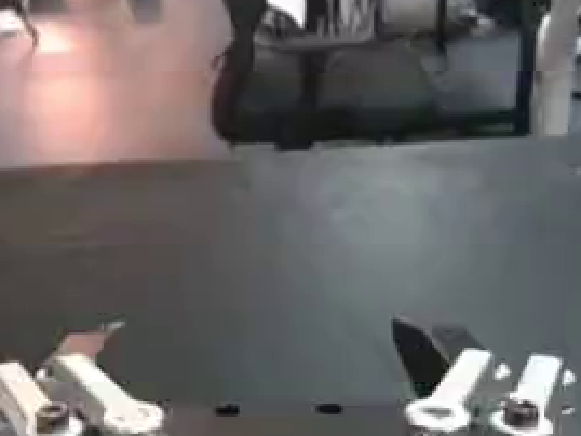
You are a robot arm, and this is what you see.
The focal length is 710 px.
pixel (74, 314) camera depth: 17.3 inches
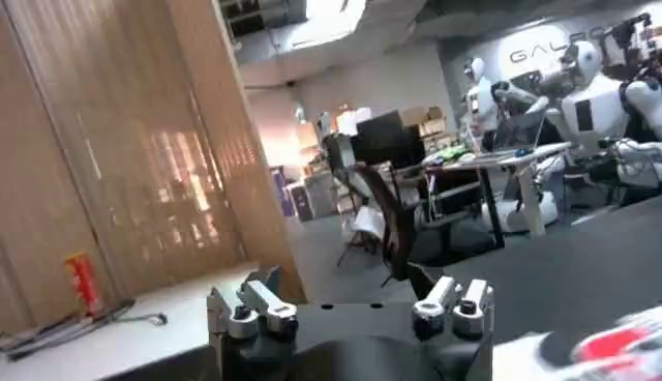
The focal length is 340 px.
pixel (403, 21) camera depth: 225.0 inches
